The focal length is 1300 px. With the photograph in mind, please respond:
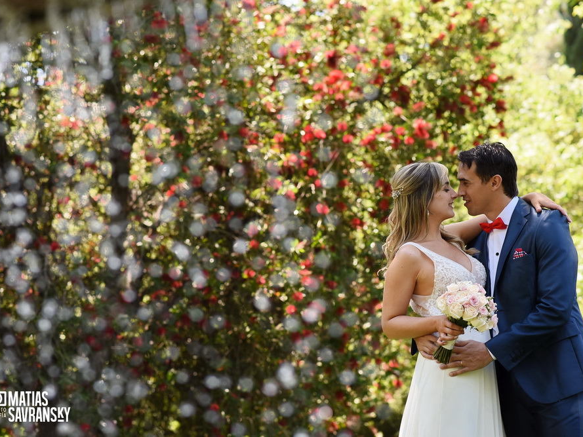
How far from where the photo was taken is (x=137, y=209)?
818 centimetres

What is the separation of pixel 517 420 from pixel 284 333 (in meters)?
2.96

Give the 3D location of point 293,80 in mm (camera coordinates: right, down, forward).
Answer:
(12, -843, 7914)

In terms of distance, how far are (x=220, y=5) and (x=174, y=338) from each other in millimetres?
2073

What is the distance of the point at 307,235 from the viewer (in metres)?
7.68

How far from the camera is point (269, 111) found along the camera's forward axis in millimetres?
7887

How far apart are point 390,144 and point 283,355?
4.78ft

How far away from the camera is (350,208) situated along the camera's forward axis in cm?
786

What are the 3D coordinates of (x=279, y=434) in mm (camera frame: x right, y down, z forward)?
(-75, 1303, 7840)

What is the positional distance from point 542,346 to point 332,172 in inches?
118

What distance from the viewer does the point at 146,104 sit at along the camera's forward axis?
796 cm

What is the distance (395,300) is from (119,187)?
12.2 feet

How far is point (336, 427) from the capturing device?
7999 mm

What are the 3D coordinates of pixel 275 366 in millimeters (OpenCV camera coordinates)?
(-97, 913, 8000)

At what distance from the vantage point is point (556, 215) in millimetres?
5156

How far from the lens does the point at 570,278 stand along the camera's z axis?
16.0ft

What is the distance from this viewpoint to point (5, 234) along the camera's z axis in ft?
26.1

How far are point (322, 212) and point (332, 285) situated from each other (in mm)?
437
